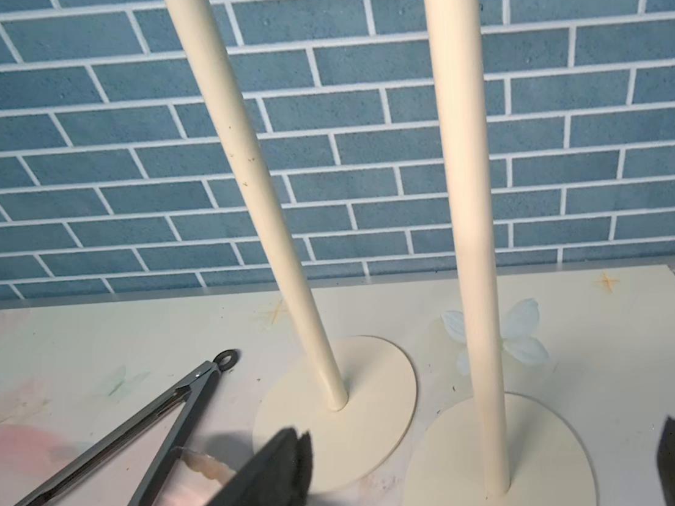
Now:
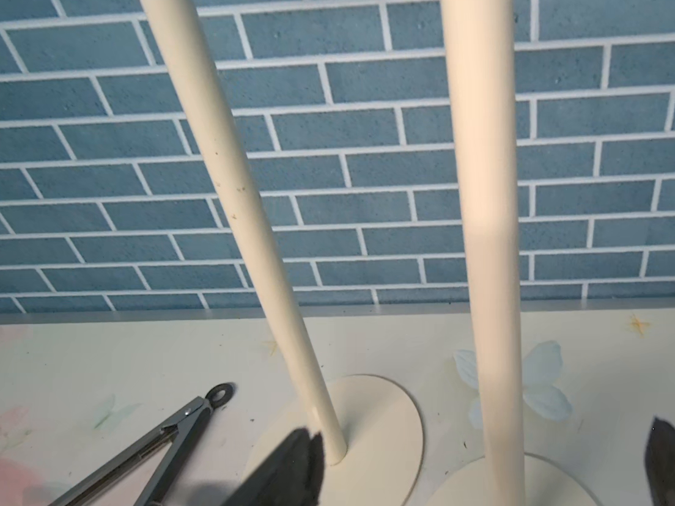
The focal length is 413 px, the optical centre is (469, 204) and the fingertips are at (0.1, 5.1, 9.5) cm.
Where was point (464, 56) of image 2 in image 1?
[443, 55]
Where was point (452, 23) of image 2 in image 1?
[433, 24]
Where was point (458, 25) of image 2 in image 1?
[438, 26]
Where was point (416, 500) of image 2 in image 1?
[412, 436]
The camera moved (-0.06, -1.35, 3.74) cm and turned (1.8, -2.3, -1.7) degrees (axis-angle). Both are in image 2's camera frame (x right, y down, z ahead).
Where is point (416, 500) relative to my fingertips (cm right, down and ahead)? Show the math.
Match in image 1: (412, 436)
Lens distortion: small
Corrected for the turn = (412, 436) rotated by (-1.8, 2.3, 1.7) degrees = (421, 451)
Shift in y = 451 - 500 = -49 px
Pixels from centre = 451 - 204 = 247 px
Depth = (focal length * move down - pixels from centre * move ahead) / shift = (413 * (-1.35) - 247 * 3.74) / (-49) = (-557.55 - 923.78) / (-49) = -1481.33 / (-49) = 30.2 cm
Right of the camera ≈ -3.9 cm
Down from the camera ≈ 20.2 cm
Offset = (right, down, depth) - fingertips = (-3.9, 20.2, 30.2) - (0.1, 5.1, 9.5) = (-4.0, 15.1, 20.7) cm
Between the fingers? no
